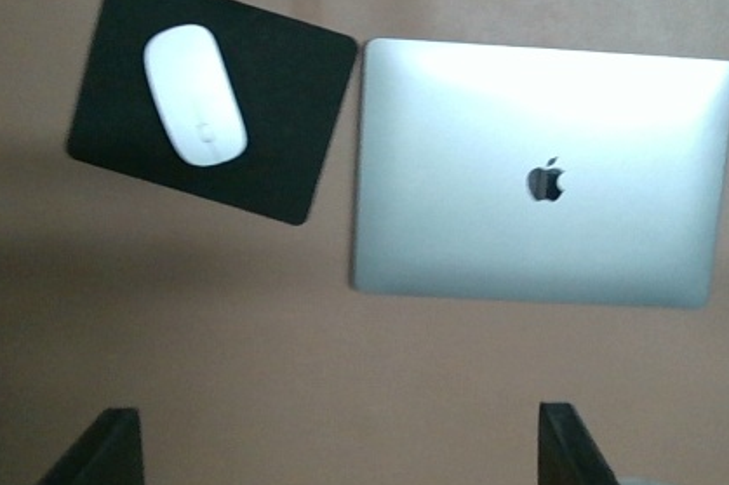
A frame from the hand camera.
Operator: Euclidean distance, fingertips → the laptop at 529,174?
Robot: 16 inches
